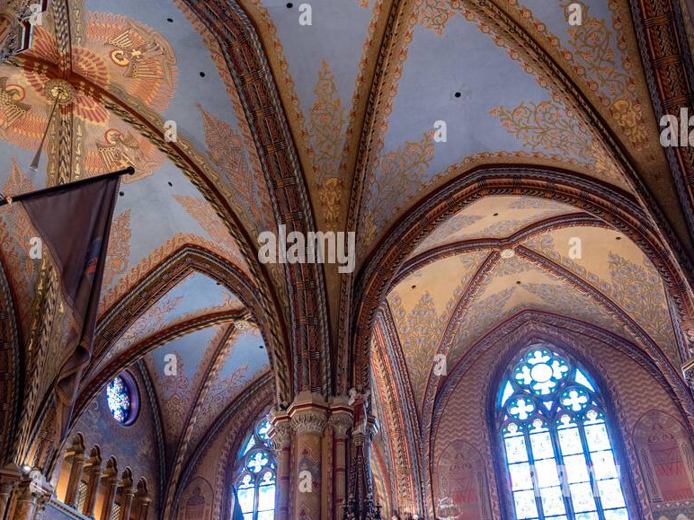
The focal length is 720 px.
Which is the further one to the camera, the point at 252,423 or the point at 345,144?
the point at 252,423

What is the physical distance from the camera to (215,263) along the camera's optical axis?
1382cm

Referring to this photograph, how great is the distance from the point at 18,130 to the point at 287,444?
7.31 m

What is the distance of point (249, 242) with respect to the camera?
12120 mm

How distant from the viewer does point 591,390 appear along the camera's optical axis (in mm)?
16354

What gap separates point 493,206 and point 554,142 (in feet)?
7.51

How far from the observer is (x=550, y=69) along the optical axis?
11051mm

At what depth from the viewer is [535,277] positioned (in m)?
16.3

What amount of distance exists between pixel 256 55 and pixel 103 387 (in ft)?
28.5

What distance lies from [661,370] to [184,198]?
1064cm

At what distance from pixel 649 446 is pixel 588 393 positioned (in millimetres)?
1737

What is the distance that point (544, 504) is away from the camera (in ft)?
49.0

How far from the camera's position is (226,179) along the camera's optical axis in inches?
481

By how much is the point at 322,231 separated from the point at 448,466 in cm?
717

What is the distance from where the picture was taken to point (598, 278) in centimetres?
1578

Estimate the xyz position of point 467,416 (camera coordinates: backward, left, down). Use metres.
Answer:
(-16.59, -2.78, 3.62)

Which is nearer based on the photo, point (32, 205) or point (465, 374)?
point (32, 205)

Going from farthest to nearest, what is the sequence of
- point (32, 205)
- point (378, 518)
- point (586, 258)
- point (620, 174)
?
point (586, 258) → point (620, 174) → point (378, 518) → point (32, 205)

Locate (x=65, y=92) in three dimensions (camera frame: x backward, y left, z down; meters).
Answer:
(-11.79, 4.69, -2.77)

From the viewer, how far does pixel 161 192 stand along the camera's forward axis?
1357 centimetres

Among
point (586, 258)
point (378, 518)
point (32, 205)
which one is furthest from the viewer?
point (586, 258)

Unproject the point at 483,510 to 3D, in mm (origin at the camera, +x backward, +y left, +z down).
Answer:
(-15122, -2867, 5310)

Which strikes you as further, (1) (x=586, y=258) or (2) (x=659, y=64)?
(1) (x=586, y=258)
